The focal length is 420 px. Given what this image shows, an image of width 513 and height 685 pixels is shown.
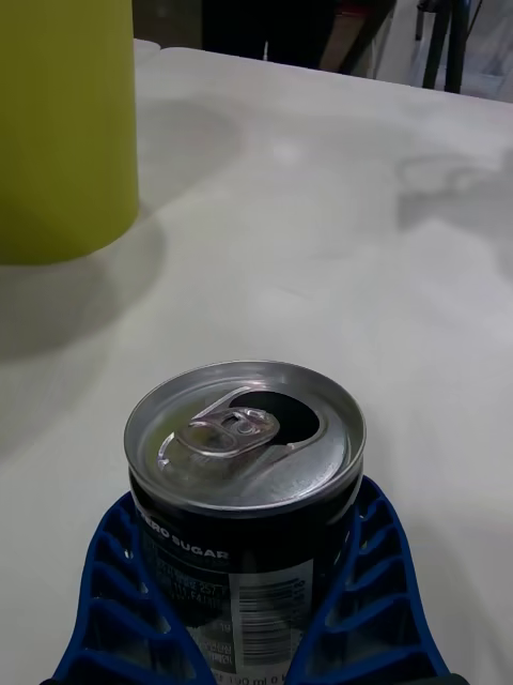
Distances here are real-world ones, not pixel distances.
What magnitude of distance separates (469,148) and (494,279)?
26.4 centimetres

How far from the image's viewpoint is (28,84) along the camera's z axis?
229 millimetres

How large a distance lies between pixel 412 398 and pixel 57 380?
220 millimetres

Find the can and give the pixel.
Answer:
[245,470]

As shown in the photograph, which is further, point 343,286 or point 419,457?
point 343,286

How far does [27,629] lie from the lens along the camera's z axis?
0.172m

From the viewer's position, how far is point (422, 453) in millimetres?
240

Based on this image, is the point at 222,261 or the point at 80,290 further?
the point at 222,261

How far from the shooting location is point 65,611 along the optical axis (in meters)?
0.177

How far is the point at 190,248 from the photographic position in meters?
0.347

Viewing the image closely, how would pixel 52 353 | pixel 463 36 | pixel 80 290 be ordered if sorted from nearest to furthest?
pixel 52 353 < pixel 80 290 < pixel 463 36

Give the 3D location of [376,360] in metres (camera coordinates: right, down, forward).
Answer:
(0.082, 0.010, 0.283)

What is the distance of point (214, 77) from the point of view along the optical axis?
2.026 ft

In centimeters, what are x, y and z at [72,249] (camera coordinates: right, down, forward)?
(-14.1, -7.3, 32.1)

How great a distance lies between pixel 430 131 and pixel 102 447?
55.9cm

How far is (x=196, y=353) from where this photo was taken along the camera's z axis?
274 millimetres

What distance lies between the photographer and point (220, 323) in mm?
294

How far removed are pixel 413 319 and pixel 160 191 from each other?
26.1 cm
